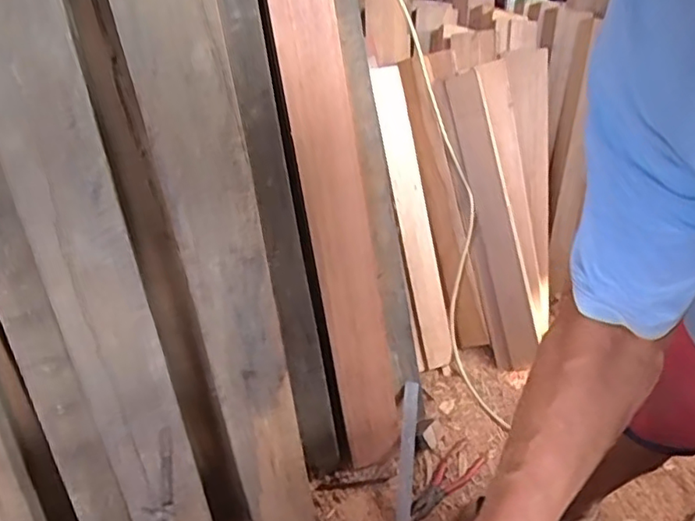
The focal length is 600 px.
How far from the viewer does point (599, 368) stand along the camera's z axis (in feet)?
1.392

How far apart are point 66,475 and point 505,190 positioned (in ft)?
3.353

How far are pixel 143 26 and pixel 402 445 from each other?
34.58 inches

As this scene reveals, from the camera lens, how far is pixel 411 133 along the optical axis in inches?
52.88

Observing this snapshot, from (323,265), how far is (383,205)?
188 millimetres

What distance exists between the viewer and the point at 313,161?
3.292ft

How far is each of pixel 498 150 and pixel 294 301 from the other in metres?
0.631

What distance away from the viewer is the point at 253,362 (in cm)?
87.2

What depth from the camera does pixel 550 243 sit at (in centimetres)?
144.7

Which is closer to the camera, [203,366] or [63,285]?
[63,285]

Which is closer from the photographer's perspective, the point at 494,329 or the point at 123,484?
the point at 123,484

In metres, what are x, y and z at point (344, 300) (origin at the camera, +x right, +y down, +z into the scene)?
(-0.006, 0.073, 1.093)

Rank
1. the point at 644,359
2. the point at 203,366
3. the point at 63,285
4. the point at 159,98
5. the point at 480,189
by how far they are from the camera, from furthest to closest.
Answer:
the point at 480,189 > the point at 203,366 > the point at 63,285 > the point at 159,98 > the point at 644,359

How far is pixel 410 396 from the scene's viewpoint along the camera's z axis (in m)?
1.215

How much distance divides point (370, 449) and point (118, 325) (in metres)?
0.603

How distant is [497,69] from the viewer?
1355 millimetres

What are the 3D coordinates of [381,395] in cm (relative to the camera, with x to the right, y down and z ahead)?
(6.8, 26.5, 118.5)

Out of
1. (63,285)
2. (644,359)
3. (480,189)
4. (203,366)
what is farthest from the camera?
(480,189)

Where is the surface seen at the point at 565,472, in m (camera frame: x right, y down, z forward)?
(0.146, 0.142, 0.403)

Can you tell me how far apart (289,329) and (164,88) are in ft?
1.509

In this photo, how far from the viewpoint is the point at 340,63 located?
1.019 metres

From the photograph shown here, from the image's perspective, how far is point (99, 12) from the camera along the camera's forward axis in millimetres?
723
